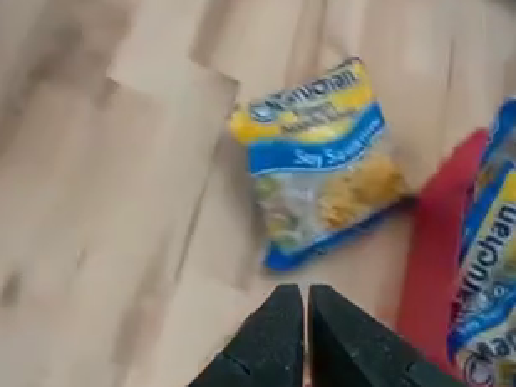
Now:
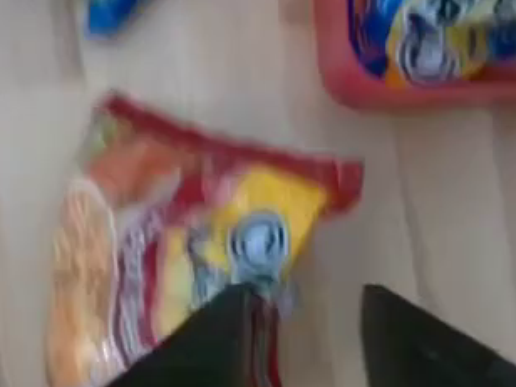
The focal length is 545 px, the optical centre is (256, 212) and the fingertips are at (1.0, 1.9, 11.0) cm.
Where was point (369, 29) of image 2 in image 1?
[449, 340]
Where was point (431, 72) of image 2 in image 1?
[479, 382]
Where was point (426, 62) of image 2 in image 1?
[477, 376]
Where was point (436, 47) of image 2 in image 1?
[486, 370]
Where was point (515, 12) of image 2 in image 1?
out of view
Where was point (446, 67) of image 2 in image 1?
[488, 383]
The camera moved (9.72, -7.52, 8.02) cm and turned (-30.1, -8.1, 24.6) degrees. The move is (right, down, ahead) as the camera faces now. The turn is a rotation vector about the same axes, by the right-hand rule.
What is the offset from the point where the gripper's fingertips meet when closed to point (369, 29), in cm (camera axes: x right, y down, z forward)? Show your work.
In image 1: (449, 340)
Lens distortion: small
Corrected for the turn = (449, 340) rotated by (30.1, 8.1, -24.6) degrees = (530, -72)
Shift in x = 530 - 369 = 161 px
Pixels from centre = 530 - 256 = 274 px
Depth = (focal length * move right - pixels from centre * move ahead) / shift = (545 * 9.72 - 274 * 8.02) / 161 = (5297.4 - 2197.48) / 161 = 3099.92 / 161 = 19.3 cm
Right of the camera = (x - centre x) * depth / focal length = (369 - 256) * 19.3 / 545 = 4.0 cm
Down from the camera = (y - centre y) * depth / focal length = (29 - 212) * 19.3 / 545 = -6.5 cm
From the fingertips = (right, down, depth) - fingertips = (4.0, -6.5, 19.3) - (1.0, 1.9, 11.0) = (3.0, -8.4, 8.3) cm
If I closed now, would that point be between the fingertips? no
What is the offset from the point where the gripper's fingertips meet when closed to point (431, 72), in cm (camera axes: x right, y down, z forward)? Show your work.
In image 1: (479, 382)
Lens distortion: small
Corrected for the turn = (479, 382) rotated by (30.1, 8.1, -24.6) degrees = (574, -40)
Shift in x = 574 - 431 = 143 px
Pixels from centre = 574 - 256 = 318 px
Depth = (focal length * move right - pixels from centre * move ahead) / shift = (545 * 9.72 - 318 * 8.02) / 143 = (5297.4 - 2550.36) / 143 = 2747.04 / 143 = 19.2 cm
Right of the camera = (x - centre x) * depth / focal length = (431 - 256) * 19.2 / 545 = 6.2 cm
Down from the camera = (y - centre y) * depth / focal length = (72 - 212) * 19.2 / 545 = -4.9 cm
From the fingertips = (right, down, depth) - fingertips = (6.2, -4.9, 19.2) - (1.0, 1.9, 11.0) = (5.2, -6.8, 8.2) cm
If I closed now, would that point be between the fingertips? no
